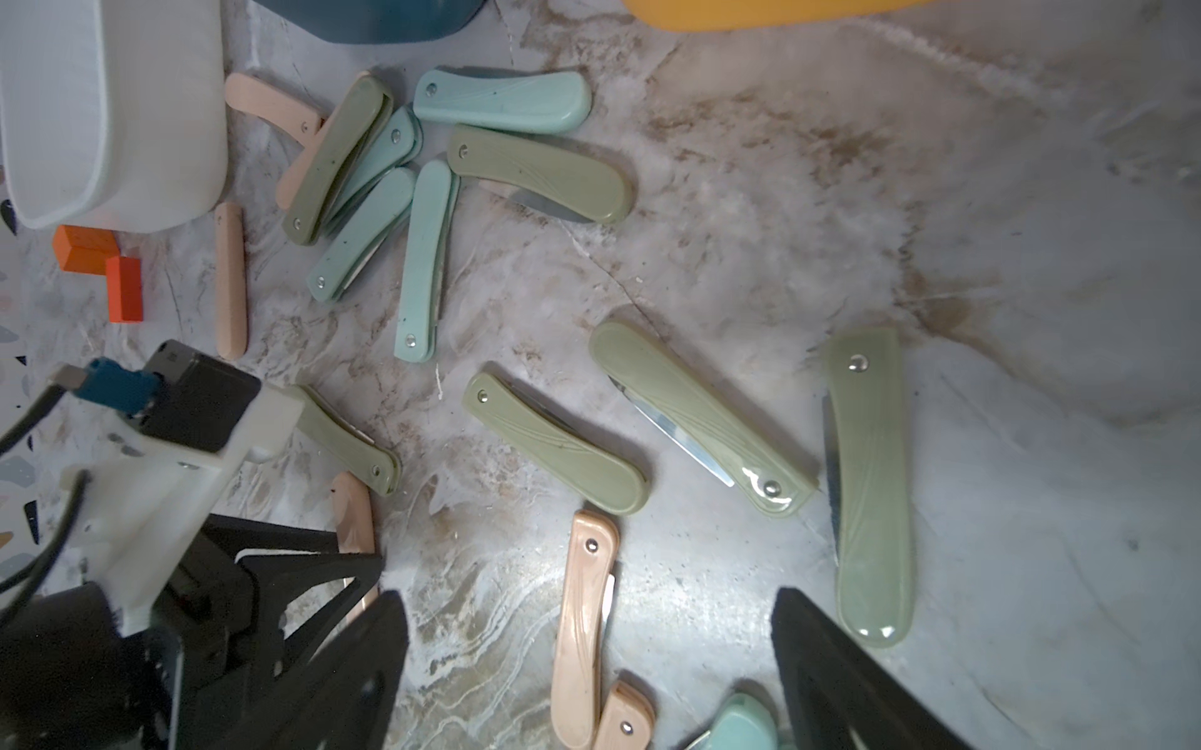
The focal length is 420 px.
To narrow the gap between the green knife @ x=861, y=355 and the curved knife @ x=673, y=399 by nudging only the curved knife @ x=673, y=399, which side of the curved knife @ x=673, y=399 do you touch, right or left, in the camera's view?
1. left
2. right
1.
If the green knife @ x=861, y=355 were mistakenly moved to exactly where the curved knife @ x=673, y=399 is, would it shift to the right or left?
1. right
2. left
2.
